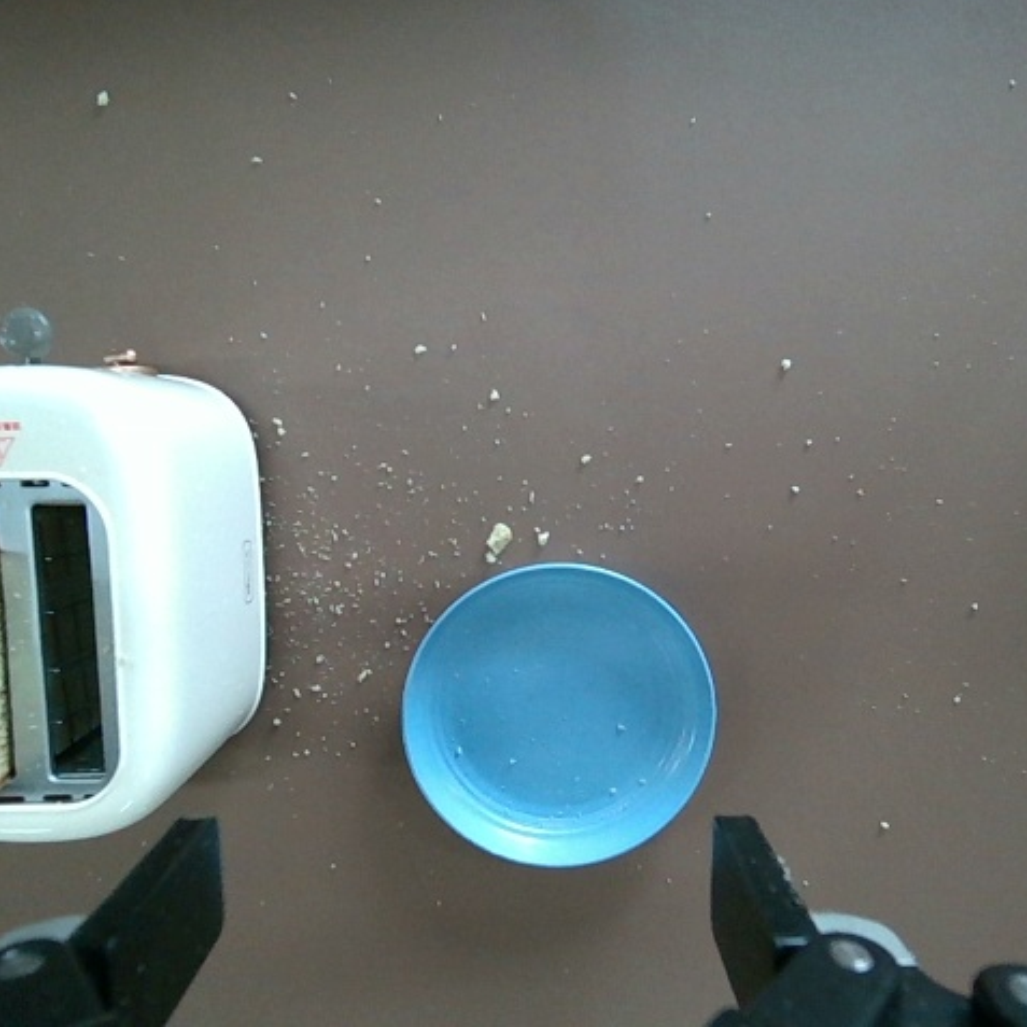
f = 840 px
Question: The toaster sits toward which compass direction, west or east, if this photo was taken with the camera level and looking south?
Answer: East.

Question: Which vertical line of a 3x3 composition grid lies closer to the toaster: left or right?
Answer: Left.

